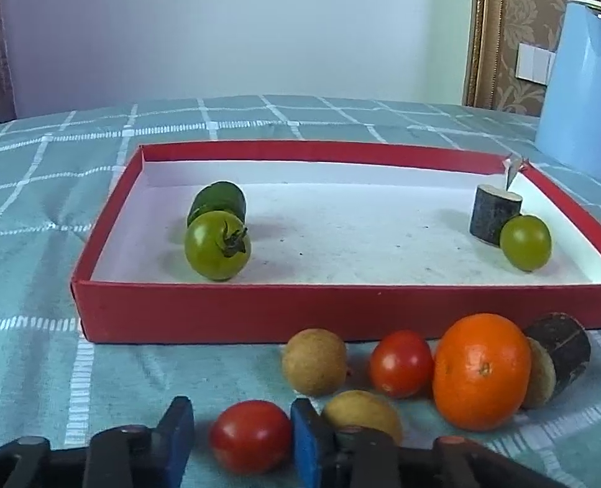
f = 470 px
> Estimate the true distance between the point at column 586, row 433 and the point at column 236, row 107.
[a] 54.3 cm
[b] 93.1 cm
a
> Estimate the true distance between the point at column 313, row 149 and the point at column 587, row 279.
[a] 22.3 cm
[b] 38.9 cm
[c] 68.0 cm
a
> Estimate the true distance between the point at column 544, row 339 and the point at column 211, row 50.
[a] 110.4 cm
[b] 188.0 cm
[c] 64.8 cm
a
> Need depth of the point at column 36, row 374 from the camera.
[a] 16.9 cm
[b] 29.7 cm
a
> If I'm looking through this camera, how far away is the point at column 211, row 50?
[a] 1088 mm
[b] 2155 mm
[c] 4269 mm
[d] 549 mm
a
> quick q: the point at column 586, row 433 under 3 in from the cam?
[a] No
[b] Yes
a
